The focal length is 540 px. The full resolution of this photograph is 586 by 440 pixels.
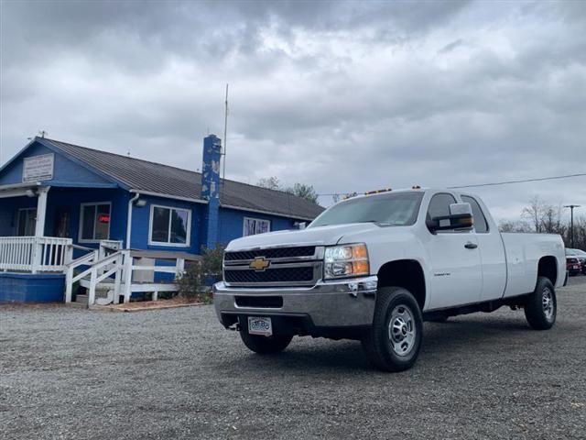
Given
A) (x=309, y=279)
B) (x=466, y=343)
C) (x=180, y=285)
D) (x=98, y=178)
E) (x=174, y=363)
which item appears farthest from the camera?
(x=98, y=178)

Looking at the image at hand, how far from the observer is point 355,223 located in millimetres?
6125

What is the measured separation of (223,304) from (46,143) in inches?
602

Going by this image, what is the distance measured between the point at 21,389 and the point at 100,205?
1291cm

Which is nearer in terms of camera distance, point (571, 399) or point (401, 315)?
point (571, 399)

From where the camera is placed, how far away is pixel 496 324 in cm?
932

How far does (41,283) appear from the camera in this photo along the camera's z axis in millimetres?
13688

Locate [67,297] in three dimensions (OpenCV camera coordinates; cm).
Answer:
(-569, 195, 1356)

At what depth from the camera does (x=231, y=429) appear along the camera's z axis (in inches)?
148

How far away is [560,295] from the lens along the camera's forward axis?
49.5 ft

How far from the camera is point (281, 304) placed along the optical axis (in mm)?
5262

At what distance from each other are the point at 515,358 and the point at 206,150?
14.0m

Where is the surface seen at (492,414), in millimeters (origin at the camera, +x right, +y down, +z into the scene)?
(1479, 1445, 3996)

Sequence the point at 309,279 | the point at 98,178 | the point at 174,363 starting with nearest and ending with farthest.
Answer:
the point at 309,279 < the point at 174,363 < the point at 98,178

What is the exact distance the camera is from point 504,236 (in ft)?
24.4

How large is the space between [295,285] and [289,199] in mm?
22557

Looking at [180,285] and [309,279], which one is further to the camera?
[180,285]

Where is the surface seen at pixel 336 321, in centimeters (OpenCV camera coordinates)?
(40, 93, 495)

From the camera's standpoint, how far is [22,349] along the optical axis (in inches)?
284

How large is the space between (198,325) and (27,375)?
3.88m

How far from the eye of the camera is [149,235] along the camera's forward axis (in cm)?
1688

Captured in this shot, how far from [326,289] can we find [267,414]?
4.39 feet
